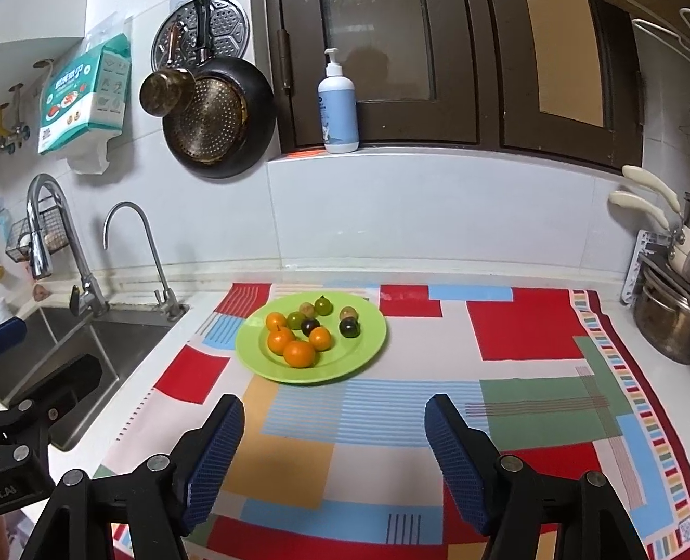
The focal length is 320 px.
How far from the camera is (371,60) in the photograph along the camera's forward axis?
48.0 centimetres

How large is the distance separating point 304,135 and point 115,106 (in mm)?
389

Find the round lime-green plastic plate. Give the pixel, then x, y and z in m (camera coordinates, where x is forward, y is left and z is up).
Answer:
[366, 354], at (0.400, -0.027, -0.095)

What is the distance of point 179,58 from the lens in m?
0.412

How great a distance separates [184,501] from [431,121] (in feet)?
1.928

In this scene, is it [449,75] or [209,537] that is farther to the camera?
[449,75]

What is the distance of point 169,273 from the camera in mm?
642

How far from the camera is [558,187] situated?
446mm

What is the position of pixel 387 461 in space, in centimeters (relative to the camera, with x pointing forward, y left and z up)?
(27.5, -4.3, -17.5)

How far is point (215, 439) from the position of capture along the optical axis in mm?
80

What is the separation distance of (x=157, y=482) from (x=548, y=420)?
0.381 metres

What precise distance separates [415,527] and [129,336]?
60.0 centimetres

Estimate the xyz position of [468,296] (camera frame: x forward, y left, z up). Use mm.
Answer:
(526, -213, -26)

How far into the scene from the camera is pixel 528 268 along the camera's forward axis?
51.7cm

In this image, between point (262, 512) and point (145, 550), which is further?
point (262, 512)

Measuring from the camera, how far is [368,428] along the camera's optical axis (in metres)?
0.315

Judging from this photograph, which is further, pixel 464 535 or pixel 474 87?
pixel 474 87

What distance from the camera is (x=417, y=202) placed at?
0.509 metres
